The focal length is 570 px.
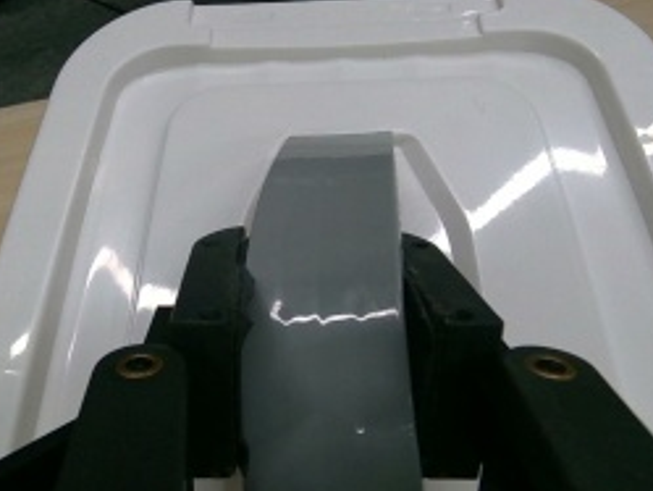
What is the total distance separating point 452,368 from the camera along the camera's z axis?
85 millimetres

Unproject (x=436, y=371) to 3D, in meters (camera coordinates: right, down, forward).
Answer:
(0.016, 0.018, 0.085)

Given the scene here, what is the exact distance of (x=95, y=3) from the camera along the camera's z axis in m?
1.444

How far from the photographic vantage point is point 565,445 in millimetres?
65

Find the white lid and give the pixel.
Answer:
(98, 198)

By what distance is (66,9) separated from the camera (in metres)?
1.423

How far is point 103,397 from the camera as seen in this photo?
67 millimetres

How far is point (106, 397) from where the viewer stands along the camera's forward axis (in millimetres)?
67

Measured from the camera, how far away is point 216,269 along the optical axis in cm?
9.8

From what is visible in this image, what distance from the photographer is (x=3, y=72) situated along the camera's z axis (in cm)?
127.9

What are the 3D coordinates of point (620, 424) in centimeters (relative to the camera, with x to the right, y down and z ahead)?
(3.3, 2.0, 6.9)
